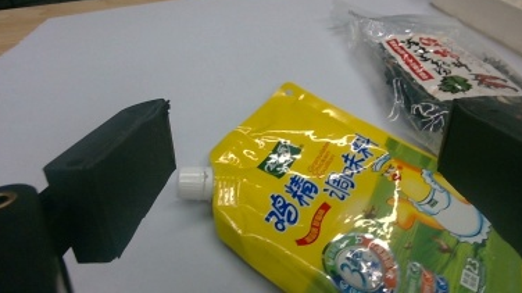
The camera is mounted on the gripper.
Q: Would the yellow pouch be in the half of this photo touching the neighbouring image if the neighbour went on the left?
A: No.
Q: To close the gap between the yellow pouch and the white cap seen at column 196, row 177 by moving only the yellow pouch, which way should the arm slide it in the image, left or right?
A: Left.
